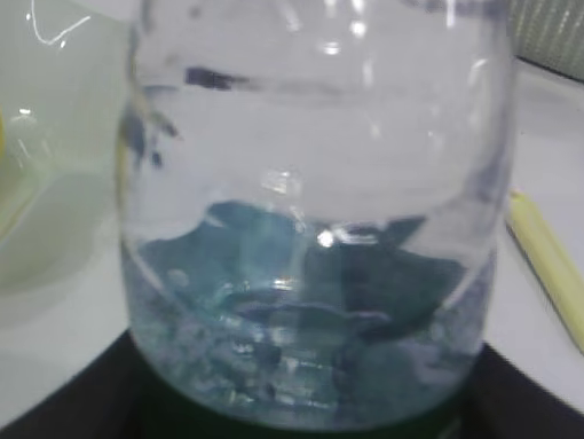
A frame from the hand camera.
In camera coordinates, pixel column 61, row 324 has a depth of 7.4 inches.
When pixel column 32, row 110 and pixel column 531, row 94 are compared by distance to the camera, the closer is pixel column 32, row 110.
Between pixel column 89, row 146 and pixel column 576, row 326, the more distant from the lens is pixel column 89, row 146.
